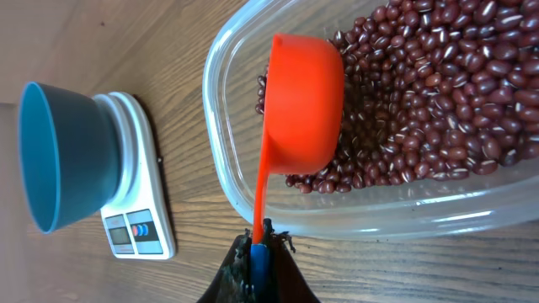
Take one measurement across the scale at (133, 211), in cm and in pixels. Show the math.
Physical size ~ 21.1 cm
Edges: (110, 93), (144, 258)
Size in the image = sqrt((144 - 110)**2 + (258 - 93)**2) = 168 px
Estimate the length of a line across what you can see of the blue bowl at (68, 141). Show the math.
Physical size ~ 13.8 cm
Edges: (61, 89), (77, 220)
Size in the image = sqrt((77 - 61)**2 + (220 - 89)**2) = 132 px
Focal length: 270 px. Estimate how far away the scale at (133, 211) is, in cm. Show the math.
Depth = focal length * physical size / size in the image = 270 * 21.1 / 168 = 33.9 cm
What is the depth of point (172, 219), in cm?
32.3
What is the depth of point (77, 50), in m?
0.49
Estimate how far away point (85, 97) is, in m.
0.31
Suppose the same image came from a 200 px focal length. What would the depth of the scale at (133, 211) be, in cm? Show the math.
Depth = focal length * physical size / size in the image = 200 * 21.1 / 168 = 25.1 cm
